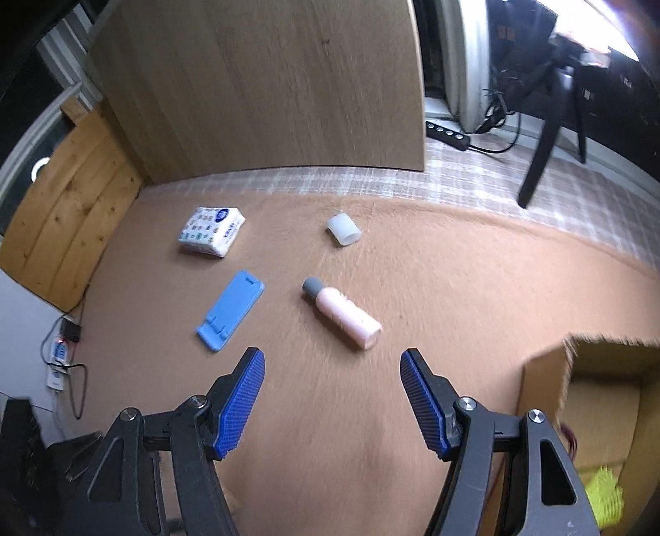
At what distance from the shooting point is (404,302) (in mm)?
179

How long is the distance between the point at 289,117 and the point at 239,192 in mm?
115

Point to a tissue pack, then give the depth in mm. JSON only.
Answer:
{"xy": [211, 231], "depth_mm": 234}

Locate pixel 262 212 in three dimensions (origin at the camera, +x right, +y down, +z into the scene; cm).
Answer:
(-7.4, -7.8, 26.1)

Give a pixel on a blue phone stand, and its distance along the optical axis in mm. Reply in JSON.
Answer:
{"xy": [229, 316], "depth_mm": 212}

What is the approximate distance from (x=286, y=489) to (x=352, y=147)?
31.3 centimetres

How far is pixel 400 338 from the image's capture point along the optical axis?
16.9 cm

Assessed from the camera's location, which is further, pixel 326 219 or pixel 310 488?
pixel 326 219

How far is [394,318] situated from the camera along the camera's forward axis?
0.18 metres

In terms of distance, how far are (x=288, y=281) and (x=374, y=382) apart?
0.355ft

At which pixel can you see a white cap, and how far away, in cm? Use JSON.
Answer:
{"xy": [343, 229], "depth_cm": 21.0}

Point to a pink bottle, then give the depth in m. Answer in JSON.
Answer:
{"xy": [343, 314], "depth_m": 0.171}

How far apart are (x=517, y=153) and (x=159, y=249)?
48.4 cm

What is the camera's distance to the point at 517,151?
0.21m

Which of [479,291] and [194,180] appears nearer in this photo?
[479,291]

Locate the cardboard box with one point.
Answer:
(549, 384)

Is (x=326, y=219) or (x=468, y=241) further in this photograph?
(x=326, y=219)

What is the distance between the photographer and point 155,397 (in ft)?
0.68

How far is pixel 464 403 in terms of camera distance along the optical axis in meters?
0.07

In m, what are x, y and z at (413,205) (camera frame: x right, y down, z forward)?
(0.072, -0.070, 0.208)

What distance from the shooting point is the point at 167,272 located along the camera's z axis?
0.27 meters

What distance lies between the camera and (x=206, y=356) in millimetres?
206
